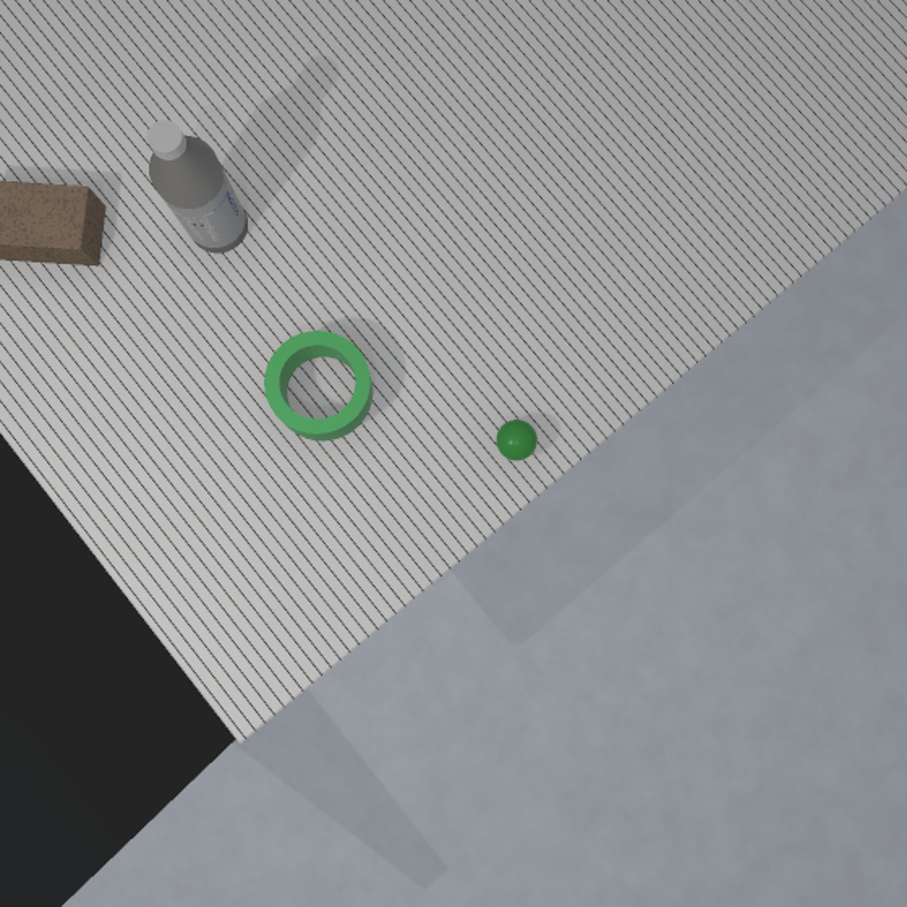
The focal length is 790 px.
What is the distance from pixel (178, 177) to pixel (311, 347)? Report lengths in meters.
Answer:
0.198 m
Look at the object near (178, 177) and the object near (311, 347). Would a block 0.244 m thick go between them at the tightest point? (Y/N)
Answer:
N
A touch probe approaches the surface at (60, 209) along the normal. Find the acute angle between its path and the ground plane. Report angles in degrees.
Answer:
90°
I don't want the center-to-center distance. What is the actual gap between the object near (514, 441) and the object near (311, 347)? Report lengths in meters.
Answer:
0.136 m
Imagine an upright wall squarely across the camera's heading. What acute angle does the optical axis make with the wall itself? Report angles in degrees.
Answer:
8°
